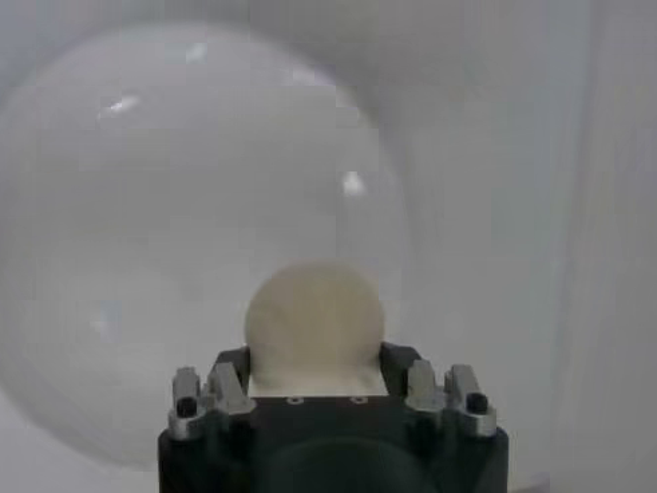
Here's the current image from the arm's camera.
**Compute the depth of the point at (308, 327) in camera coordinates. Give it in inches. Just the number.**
8.6

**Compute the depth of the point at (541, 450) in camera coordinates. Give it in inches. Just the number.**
18.4

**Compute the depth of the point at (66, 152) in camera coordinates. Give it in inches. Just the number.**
10.7

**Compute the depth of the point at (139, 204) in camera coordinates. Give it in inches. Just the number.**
11.7

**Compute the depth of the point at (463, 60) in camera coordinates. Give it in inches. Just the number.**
15.1

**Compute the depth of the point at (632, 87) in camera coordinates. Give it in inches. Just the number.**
17.8

